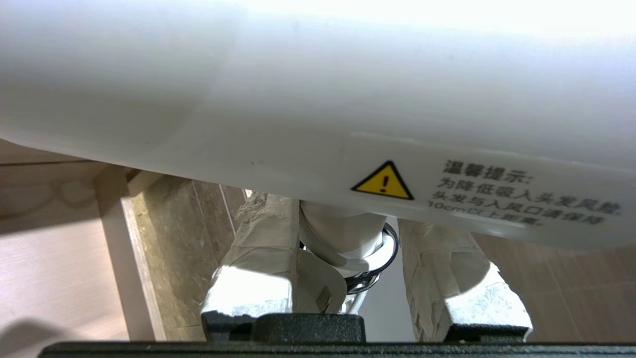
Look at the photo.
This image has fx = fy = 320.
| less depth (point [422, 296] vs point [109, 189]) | Point [422, 296]. |
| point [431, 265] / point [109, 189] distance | 0.692 metres. |
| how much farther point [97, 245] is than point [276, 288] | 0.563 metres. |
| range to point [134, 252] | 0.588 metres. |
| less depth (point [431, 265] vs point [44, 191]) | Point [431, 265]. |
